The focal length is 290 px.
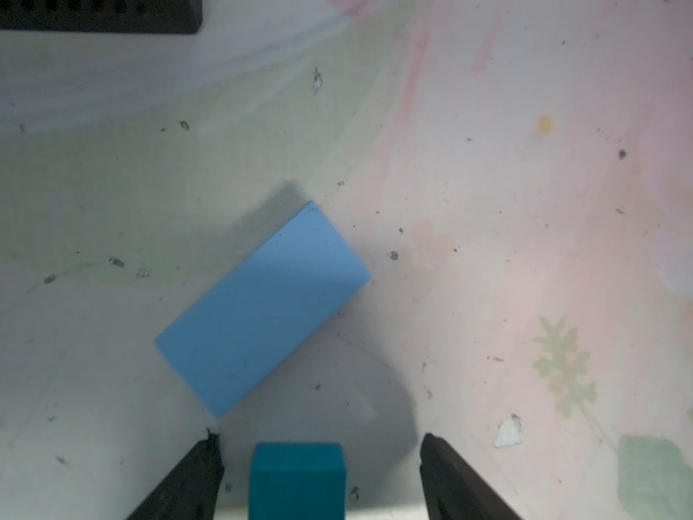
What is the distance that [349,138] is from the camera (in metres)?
0.099

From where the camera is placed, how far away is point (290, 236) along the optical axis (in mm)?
85

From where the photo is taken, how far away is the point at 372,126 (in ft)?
0.330

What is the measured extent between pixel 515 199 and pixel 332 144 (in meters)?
0.066

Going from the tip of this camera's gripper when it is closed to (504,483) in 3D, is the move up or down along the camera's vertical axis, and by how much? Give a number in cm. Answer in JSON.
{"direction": "down", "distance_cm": 1.9}

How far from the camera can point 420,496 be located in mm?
99

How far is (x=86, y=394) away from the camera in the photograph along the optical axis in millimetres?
83

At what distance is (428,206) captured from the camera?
0.103 m

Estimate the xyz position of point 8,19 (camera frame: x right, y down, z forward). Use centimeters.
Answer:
(-9.3, -6.2, 7.5)

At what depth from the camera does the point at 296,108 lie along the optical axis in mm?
97

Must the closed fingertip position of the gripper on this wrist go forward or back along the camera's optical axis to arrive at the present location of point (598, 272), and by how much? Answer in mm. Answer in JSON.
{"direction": "forward", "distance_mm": 19}

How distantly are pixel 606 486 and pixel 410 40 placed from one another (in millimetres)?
162

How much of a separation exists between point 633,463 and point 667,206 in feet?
0.288

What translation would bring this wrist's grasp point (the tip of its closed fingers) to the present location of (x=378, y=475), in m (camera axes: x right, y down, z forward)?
(0.018, 0.014, 0.004)

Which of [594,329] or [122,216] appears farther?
[594,329]

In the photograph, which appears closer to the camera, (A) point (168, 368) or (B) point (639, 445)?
(A) point (168, 368)

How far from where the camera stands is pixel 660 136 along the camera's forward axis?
11.7 cm

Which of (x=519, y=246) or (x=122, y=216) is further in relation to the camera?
(x=519, y=246)

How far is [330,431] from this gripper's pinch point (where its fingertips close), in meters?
0.003

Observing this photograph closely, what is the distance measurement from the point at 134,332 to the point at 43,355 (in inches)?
1.11

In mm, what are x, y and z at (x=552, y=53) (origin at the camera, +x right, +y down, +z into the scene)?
(71, -67, 111)

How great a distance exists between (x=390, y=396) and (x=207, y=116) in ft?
0.346

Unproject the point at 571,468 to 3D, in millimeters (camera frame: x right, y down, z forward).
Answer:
(79, 69, 108)

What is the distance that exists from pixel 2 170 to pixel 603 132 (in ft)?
0.655

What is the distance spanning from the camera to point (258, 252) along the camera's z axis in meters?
0.083
